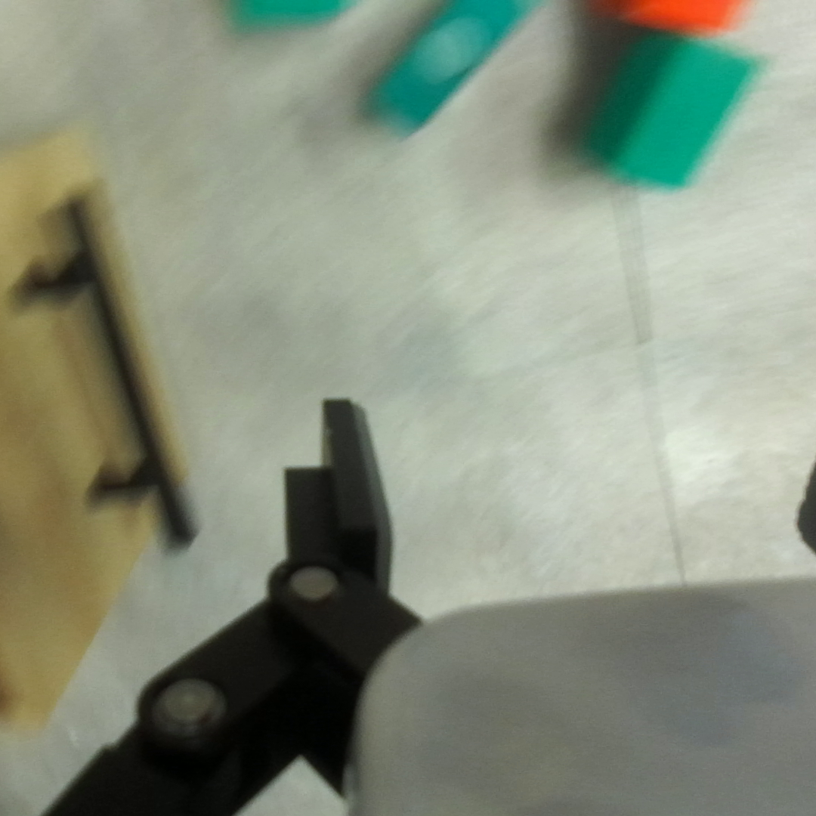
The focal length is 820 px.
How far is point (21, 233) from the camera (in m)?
0.265
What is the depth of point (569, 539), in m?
0.362
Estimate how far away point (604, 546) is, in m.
0.360
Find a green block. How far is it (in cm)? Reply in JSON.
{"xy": [681, 80], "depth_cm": 23.7}
